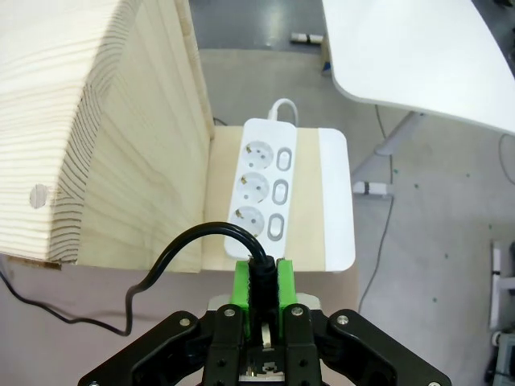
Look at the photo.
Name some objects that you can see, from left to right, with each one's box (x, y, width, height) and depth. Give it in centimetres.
- white power strip: [225, 118, 72, 141]; 34.0 cm
- white table: [323, 0, 192, 183]; 55.0 cm

